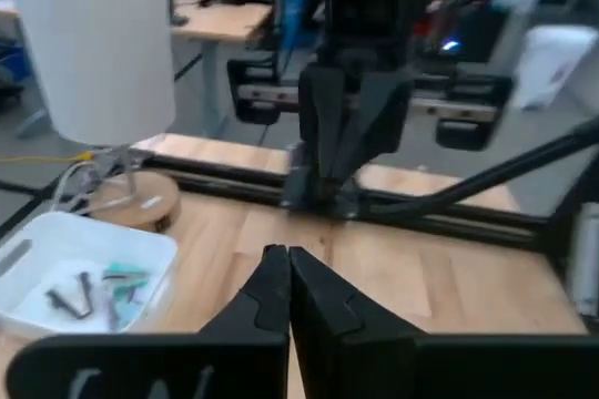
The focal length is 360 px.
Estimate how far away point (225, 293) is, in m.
0.48
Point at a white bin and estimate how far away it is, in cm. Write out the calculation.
Location: (558, 43)
Edges: (524, 46), (567, 77)
Apparent size = √((567 − 524)² + (77 − 46)²) = 53 px
True size ≈ 43.6 cm
Distance = focal length × true size ÷ apparent size = 360 × 43.6 ÷ 53 = 296.2 cm
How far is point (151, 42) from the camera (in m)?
0.40
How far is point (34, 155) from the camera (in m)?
2.25
